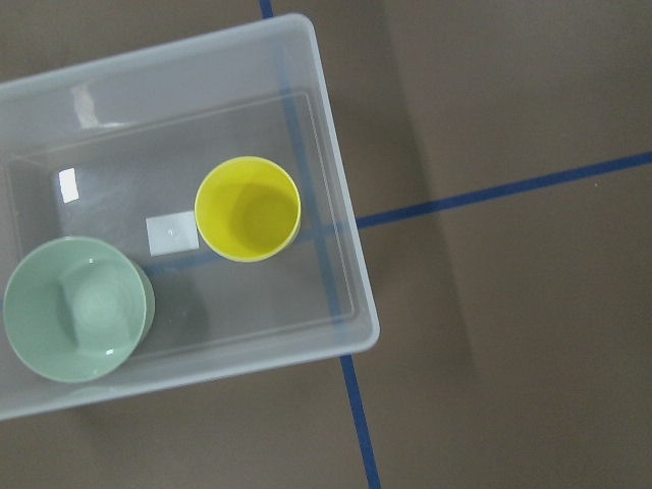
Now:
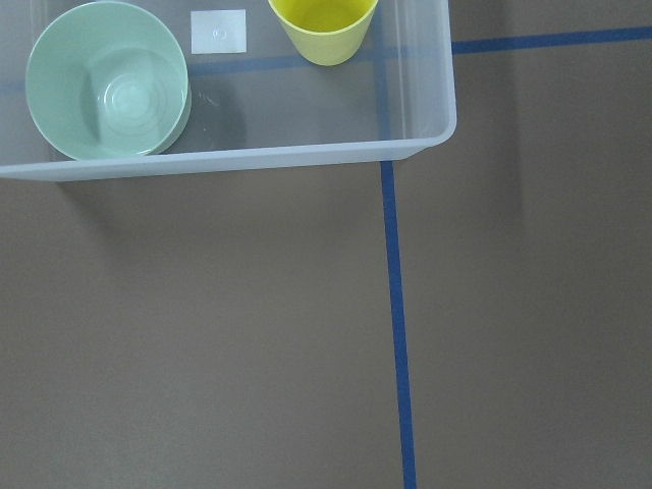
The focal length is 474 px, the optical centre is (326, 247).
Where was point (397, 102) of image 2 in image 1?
[341, 273]
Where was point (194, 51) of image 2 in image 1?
[153, 253]
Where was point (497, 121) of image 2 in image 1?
[436, 279]
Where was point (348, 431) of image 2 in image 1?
out of view
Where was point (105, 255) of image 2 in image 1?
[94, 450]
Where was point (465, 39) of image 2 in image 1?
[394, 207]
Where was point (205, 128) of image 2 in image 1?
[170, 321]
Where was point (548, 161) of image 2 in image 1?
[489, 309]
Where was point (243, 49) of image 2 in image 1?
[196, 245]
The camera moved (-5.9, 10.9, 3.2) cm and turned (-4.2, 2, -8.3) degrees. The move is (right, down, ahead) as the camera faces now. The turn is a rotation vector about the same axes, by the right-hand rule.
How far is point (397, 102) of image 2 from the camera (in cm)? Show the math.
Same point in image 1: (341, 273)
Lens distortion: small
Without the rotation = (341, 273) rotated by (4.2, -2, 8.3) degrees = (323, 239)
Disparity in y = 239 - 102 = 137 px
Pixels from centre = 239 - 247 = -8 px
Depth = (focal length · move down - pixels from centre · move ahead) / disparity = (474 · 10.9 - (-8) · 3.2) / 137 = (5166.6 - (-25.6)) / 137 = 5192.2 / 137 = 37.9 cm
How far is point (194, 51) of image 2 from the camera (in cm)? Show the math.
Same point in image 1: (153, 253)
Lens distortion: small
Without the rotation = (153, 253) rotated by (4.2, -2, 8.3) degrees = (137, 191)
Disparity in y = 191 - 51 = 140 px
Pixels from centre = 191 - 247 = -56 px
Depth = (focal length · move down - pixels from centre · move ahead) / disparity = (474 · 10.9 - (-56) · 3.2) / 140 = (5166.6 - (-179.2)) / 140 = 5345.8 / 140 = 38.2 cm
